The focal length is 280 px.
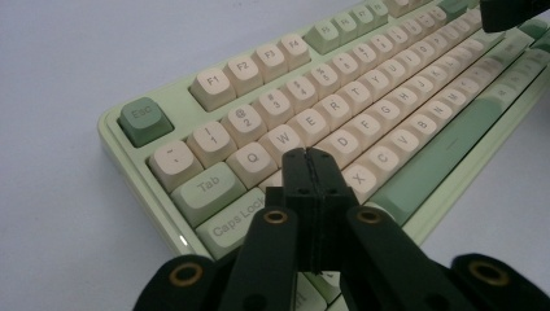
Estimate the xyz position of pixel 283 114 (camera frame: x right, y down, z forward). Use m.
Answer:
(0.004, -0.021, 0.144)

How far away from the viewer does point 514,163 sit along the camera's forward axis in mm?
188

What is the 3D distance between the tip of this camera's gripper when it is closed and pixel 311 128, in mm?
38

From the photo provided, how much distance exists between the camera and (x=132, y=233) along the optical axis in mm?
134

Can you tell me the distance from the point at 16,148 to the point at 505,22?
0.283 m

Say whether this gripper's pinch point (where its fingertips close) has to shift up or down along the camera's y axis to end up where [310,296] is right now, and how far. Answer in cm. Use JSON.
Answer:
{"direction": "down", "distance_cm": 4.2}

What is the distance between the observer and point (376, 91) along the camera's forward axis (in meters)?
0.167

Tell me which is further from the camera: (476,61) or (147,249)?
(476,61)

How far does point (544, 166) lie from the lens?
190 mm

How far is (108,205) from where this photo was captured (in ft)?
0.461

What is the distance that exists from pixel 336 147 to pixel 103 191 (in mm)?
121

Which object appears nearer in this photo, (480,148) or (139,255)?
(139,255)

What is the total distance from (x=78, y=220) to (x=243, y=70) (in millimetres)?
111

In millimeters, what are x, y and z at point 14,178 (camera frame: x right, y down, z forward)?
(-133, 11, 142)

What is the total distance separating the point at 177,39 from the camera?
0.712 feet

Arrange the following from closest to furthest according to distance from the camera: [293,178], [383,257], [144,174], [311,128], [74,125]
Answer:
1. [383,257]
2. [293,178]
3. [144,174]
4. [311,128]
5. [74,125]

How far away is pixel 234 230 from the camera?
0.364 ft

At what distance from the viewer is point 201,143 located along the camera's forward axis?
125 millimetres

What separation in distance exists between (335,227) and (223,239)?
50 millimetres

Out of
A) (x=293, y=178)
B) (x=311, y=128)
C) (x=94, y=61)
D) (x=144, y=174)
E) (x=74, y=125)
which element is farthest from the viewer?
(x=94, y=61)

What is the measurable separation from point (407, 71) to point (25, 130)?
0.234 meters

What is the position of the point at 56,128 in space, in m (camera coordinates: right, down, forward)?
(-0.126, -0.016, 0.161)

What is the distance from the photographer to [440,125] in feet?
0.527

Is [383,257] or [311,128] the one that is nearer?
[383,257]

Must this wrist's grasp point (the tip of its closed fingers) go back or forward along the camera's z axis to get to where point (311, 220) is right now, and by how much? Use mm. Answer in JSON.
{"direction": "back", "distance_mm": 37}

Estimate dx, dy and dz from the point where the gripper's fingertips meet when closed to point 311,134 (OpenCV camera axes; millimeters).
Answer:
(9, -18, 29)

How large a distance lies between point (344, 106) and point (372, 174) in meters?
0.042
